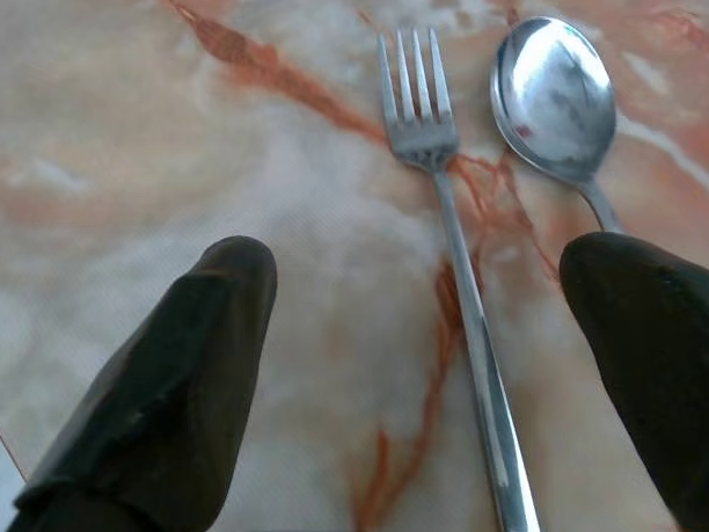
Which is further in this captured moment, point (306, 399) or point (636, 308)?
point (306, 399)

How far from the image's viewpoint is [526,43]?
0.498 feet

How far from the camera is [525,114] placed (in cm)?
15.0

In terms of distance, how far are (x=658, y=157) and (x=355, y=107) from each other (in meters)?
0.106

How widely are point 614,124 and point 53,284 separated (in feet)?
0.615

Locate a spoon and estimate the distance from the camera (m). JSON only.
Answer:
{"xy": [554, 96], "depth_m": 0.150}

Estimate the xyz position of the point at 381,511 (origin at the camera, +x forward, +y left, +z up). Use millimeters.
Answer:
(115, -7, -60)

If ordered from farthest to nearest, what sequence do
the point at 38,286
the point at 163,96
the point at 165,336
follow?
1. the point at 163,96
2. the point at 38,286
3. the point at 165,336

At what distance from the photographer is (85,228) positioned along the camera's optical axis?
0.152m

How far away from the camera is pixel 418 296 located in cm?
13.8

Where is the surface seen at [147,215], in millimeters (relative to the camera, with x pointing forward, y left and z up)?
(153, 69, 17)

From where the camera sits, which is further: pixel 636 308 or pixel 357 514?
pixel 357 514

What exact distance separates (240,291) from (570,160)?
0.123 m

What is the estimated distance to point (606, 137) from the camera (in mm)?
151

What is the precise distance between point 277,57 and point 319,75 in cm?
2.0

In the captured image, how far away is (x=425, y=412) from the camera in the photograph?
0.407 feet

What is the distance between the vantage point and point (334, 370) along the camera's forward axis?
0.425 ft

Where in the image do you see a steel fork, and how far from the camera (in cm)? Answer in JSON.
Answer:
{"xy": [446, 205], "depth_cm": 14.7}

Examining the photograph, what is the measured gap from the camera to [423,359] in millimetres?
130
